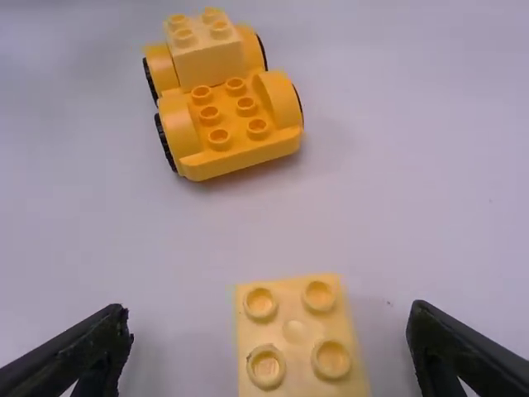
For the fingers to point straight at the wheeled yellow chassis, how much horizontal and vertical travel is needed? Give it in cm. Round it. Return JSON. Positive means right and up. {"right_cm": -2, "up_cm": 5}
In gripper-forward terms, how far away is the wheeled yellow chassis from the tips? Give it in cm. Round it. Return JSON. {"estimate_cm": 8}
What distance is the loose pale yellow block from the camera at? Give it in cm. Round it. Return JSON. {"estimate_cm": 9}
